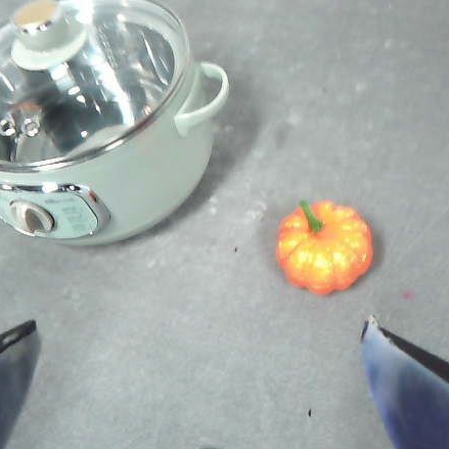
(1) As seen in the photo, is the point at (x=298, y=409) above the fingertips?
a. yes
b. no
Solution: b
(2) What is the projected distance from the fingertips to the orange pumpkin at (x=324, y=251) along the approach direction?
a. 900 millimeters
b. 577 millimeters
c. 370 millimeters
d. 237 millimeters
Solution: d
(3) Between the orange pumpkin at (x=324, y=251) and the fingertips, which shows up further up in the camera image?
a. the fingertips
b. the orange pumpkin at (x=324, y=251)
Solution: b
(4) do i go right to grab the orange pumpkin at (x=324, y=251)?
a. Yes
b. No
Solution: a
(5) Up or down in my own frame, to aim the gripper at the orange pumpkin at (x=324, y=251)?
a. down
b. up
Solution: a
